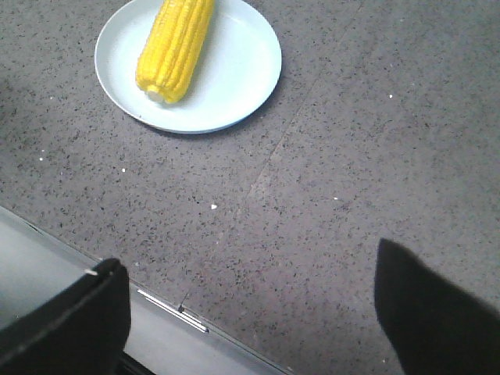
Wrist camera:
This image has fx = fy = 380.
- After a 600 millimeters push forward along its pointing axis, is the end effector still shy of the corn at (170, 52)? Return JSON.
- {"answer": false}
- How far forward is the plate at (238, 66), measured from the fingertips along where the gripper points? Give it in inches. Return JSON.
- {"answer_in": 12.8}
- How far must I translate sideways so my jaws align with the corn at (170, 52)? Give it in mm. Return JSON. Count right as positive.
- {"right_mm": -74}
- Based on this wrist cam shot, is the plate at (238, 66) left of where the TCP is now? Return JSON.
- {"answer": true}
